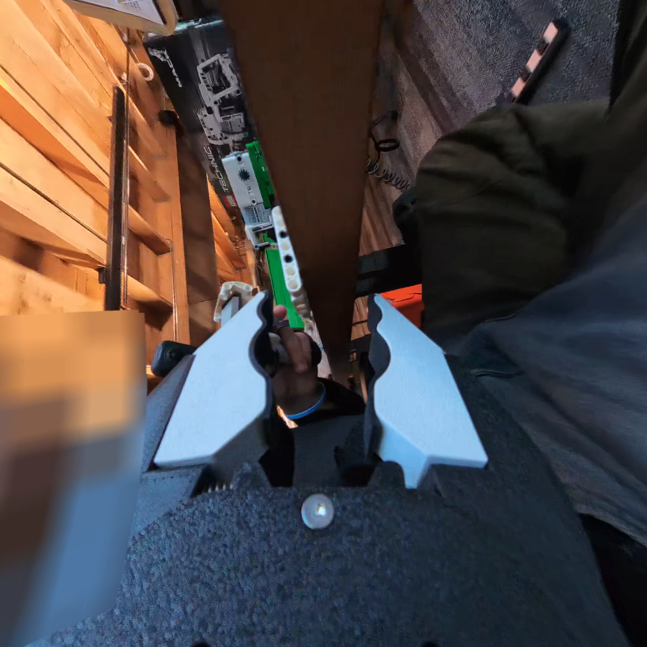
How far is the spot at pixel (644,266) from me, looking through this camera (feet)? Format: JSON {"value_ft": 0.4}
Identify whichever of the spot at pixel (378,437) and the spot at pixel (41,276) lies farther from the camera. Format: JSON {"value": "spot at pixel (41,276)"}
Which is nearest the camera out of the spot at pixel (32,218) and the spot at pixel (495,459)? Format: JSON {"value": "spot at pixel (495,459)"}
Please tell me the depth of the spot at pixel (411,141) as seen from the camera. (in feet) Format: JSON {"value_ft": 4.8}
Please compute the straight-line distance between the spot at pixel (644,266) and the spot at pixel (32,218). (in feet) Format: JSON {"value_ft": 12.7}
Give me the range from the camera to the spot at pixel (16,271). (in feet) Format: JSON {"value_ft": 8.5}
